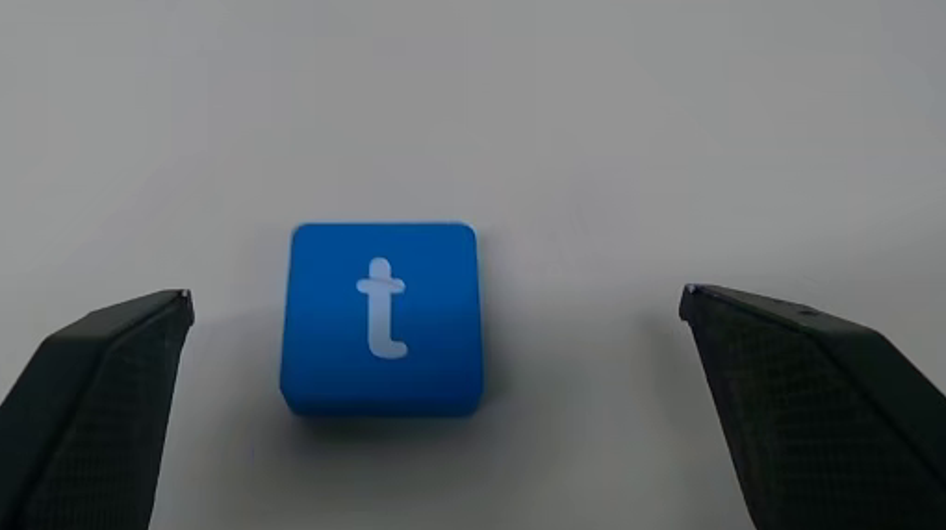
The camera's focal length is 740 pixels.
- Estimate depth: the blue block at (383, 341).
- Maybe 0.120 m.
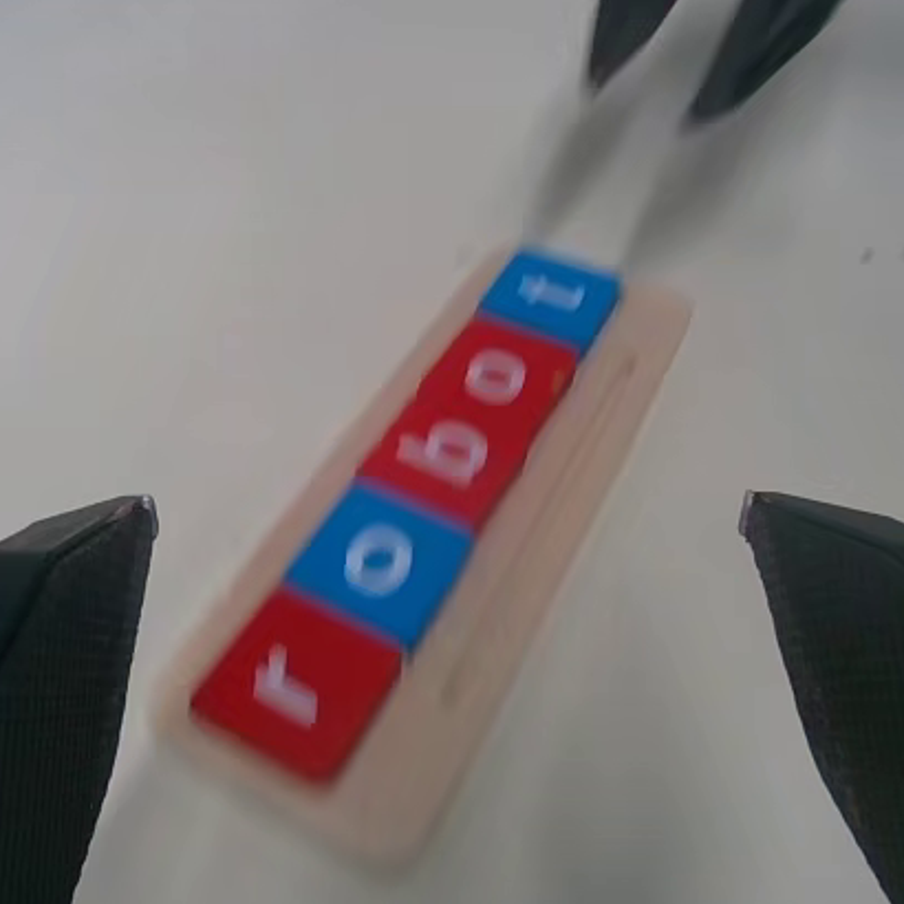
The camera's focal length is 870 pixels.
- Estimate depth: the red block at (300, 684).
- Maybe 0.165 m.
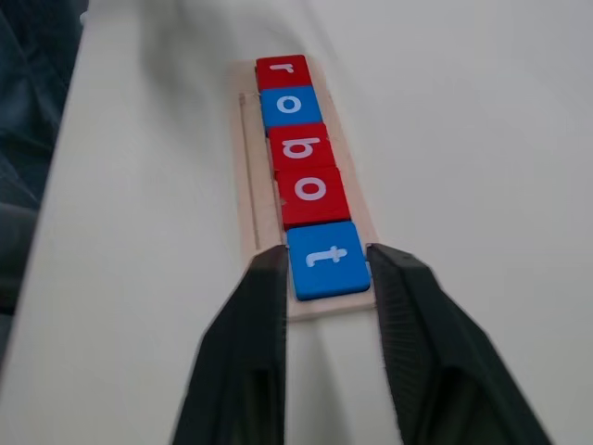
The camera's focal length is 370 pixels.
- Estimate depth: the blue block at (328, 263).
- Maybe 0.159 m.
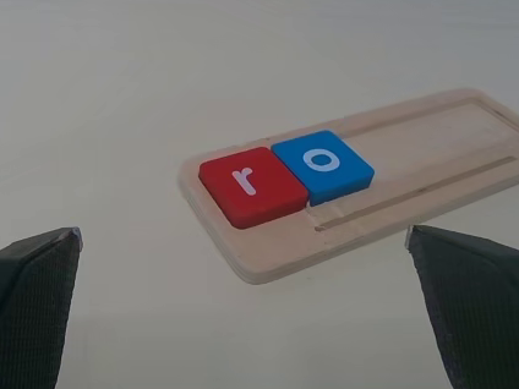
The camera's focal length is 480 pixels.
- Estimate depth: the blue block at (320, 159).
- Maybe 0.187 m.
